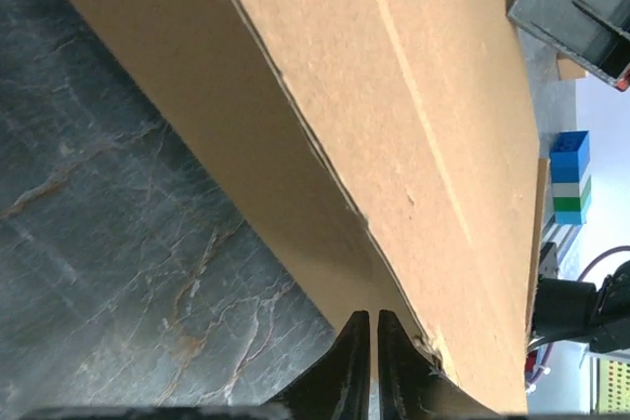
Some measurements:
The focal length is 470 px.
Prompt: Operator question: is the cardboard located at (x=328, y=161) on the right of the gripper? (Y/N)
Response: N

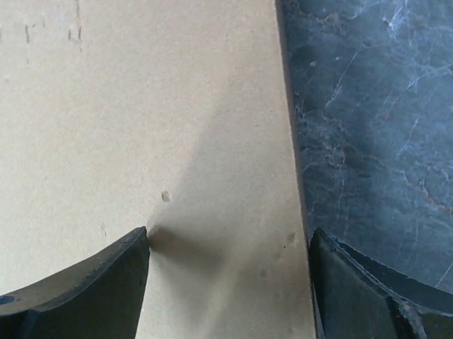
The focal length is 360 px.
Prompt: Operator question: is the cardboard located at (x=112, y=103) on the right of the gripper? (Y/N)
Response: N

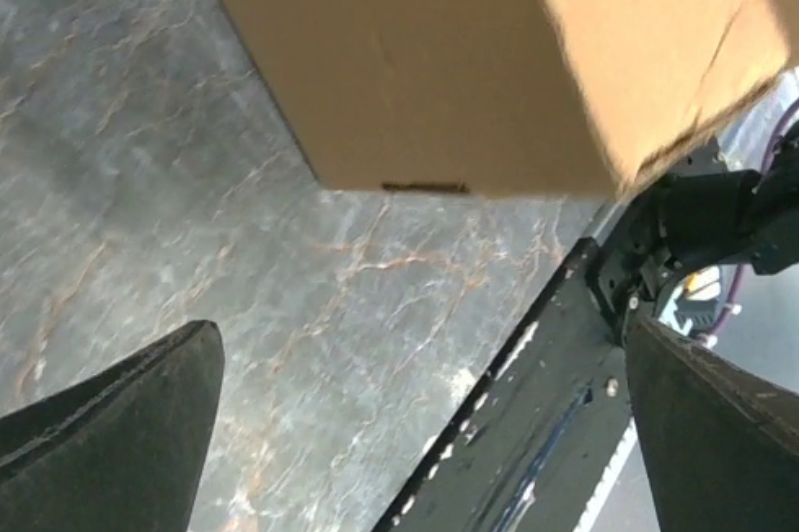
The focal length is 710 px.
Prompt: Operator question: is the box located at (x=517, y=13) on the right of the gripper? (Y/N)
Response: Y

